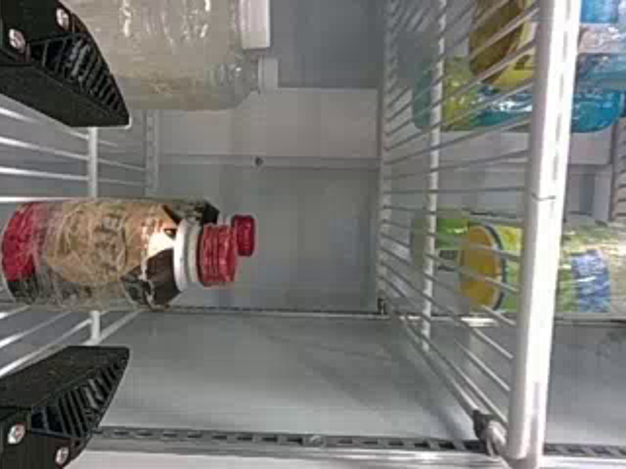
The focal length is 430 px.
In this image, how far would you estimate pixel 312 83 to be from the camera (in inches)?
20.42

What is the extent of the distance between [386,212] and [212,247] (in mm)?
305

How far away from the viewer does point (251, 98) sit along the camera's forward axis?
510mm

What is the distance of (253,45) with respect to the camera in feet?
0.809

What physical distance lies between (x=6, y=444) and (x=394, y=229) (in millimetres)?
444

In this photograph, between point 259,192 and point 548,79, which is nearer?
point 548,79

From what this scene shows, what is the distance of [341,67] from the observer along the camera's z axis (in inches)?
20.43

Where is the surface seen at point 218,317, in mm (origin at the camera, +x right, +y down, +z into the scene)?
(-111, 96, 486)

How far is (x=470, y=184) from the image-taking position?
55.2cm

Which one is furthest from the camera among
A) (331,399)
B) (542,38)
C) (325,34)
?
(325,34)

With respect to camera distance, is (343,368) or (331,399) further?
(343,368)

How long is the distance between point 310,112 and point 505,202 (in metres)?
0.273

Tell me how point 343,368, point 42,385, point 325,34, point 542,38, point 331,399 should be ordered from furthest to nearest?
point 325,34
point 343,368
point 331,399
point 542,38
point 42,385

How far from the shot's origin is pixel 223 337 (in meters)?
0.420

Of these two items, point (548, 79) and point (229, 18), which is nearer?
point (548, 79)

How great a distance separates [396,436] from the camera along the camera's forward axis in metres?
0.252

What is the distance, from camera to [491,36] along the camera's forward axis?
0.825 feet

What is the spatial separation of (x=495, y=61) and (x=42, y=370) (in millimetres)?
272

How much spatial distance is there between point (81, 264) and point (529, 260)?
8.88 inches

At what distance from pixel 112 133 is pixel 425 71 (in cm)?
32.6

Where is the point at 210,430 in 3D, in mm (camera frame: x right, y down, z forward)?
(-60, 115, 244)

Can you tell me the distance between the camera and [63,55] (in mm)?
131

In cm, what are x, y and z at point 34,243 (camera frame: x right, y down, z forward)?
(-15.5, 0.5, 22.4)
